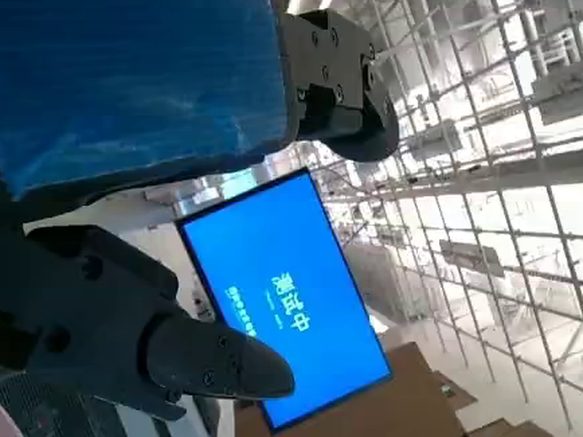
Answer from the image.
**How far away from the viewer does the blue screen at column 288, row 303 sit?**
1.36 meters

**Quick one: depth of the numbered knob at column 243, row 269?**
I don't see any numbered knob in this image.

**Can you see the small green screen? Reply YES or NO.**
NO

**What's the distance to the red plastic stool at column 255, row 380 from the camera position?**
I can't tell, because I don't see any red plastic stool.

**What distance is the spot at column 281, row 252 from the camera at?**
1.37 meters

